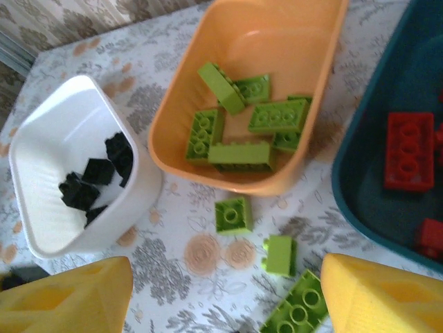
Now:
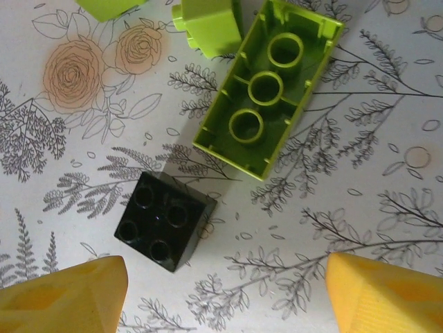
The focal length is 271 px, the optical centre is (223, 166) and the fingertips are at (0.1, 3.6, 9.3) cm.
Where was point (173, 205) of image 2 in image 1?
out of view
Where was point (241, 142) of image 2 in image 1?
out of view
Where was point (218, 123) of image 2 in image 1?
[271, 322]
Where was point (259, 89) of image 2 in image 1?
[296, 314]
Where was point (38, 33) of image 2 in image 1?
[188, 225]
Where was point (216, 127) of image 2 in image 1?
[270, 325]
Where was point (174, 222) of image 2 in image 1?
out of view
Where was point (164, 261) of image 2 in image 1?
out of view
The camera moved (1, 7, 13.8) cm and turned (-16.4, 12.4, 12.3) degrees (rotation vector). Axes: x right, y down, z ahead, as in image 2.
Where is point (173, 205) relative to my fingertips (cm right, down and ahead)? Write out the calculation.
Match in image 1: out of view, so can't triangulate
Depth: about 10.6 cm
Right of the camera = (x - centre x) * depth / focal length = (173 - 223) * 10.6 / 271 = -2.0 cm
Down from the camera = (y - centre y) * depth / focal length = (205 - 166) * 10.6 / 271 = 1.5 cm
From the fingertips = (right, down, depth) - fingertips = (-2.0, 1.5, 10.6) - (0.1, 3.6, 9.3) = (-2.1, -2.1, 1.3) cm
Between the fingers? no
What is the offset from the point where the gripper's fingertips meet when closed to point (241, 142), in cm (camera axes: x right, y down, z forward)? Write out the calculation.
Match in image 1: out of view, so can't triangulate
Depth: about 10.2 cm
Right of the camera = (x - centre x) * depth / focal length = (241 - 223) * 10.2 / 271 = 0.7 cm
Down from the camera = (y - centre y) * depth / focal length = (142 - 166) * 10.2 / 271 = -0.9 cm
From the fingertips = (right, down, depth) - fingertips = (0.7, -0.9, 10.2) - (0.1, 3.6, 9.3) = (0.6, -4.5, 0.9) cm
Between the fingers? no
